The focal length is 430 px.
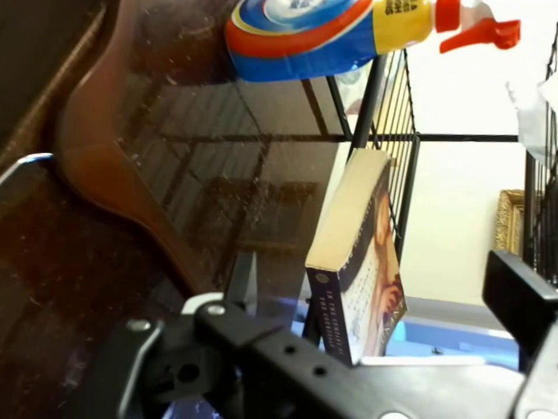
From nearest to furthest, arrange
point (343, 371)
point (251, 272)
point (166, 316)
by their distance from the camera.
1. point (343, 371)
2. point (251, 272)
3. point (166, 316)

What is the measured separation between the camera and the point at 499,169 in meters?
1.383

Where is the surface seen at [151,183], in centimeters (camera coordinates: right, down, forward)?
(-10.3, -2.1, 34.9)

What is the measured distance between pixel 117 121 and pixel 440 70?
1.621 meters

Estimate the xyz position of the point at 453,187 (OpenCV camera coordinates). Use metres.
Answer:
(0.589, -0.075, 1.421)

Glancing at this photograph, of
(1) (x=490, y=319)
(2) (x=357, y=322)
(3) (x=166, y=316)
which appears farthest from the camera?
(1) (x=490, y=319)

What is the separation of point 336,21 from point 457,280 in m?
1.154

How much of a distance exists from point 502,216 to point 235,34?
1.157 metres

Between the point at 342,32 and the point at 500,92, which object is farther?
the point at 500,92

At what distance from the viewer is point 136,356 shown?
9.7cm

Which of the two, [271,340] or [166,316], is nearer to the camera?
[271,340]

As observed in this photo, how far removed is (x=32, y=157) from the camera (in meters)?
0.255

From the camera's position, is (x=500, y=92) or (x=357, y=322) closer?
(x=357, y=322)

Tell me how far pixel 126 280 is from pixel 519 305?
0.280 m

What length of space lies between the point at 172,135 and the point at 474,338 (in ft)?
4.220

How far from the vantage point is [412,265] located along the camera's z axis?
139.6 centimetres

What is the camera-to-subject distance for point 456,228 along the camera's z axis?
1373mm

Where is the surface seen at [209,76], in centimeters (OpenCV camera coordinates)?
(-6.6, -12.7, 41.0)

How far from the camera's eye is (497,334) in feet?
4.284

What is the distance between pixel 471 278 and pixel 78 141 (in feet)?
4.281

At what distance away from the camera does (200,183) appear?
1.345 ft

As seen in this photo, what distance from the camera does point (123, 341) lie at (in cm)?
10.3

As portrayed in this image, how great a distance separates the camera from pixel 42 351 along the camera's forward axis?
0.274 meters
